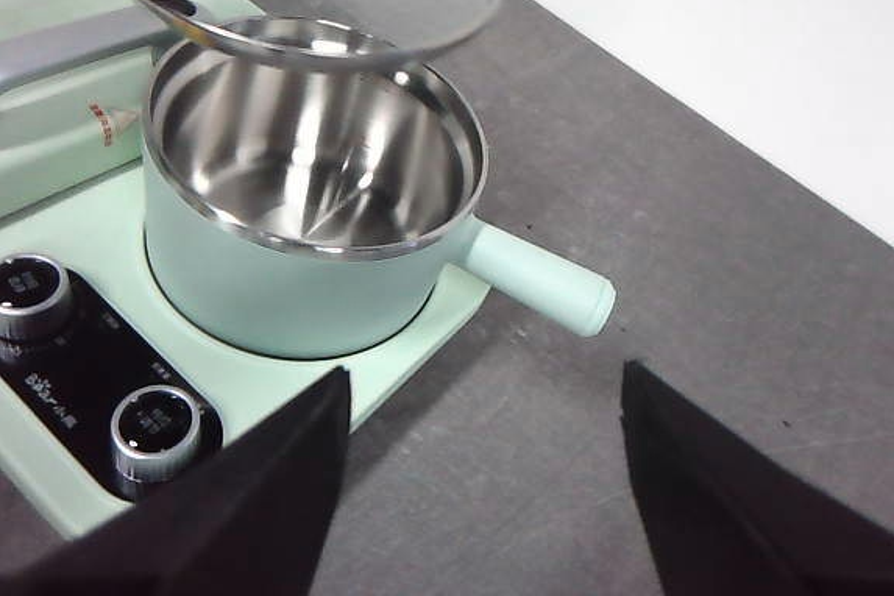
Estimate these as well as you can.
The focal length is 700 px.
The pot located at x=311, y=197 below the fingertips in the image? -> No.
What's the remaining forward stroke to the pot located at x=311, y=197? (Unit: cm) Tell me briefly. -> About 24.4 centimetres along the axis.
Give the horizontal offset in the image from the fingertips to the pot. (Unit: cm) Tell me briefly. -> About 9.1 centimetres to the left, I think.
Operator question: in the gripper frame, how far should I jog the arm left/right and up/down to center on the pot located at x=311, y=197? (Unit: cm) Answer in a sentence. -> Shift 9.1 centimetres to the left and 5.1 centimetres down.
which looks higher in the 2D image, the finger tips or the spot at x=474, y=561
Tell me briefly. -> The finger tips are higher in the 2D image.
